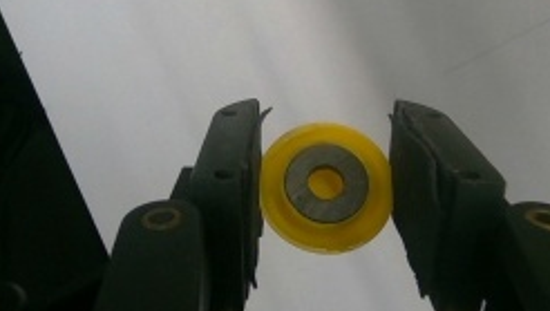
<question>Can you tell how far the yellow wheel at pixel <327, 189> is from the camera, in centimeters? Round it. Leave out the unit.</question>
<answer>9</answer>
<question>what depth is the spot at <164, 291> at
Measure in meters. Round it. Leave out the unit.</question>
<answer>0.06</answer>
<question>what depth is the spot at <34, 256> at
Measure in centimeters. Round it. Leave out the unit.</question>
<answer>34</answer>
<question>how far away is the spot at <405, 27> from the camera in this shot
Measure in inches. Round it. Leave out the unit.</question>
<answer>10</answer>
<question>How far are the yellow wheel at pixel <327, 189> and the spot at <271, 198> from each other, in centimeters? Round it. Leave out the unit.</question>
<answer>1</answer>
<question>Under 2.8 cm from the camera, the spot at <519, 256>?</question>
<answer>Nope.</answer>
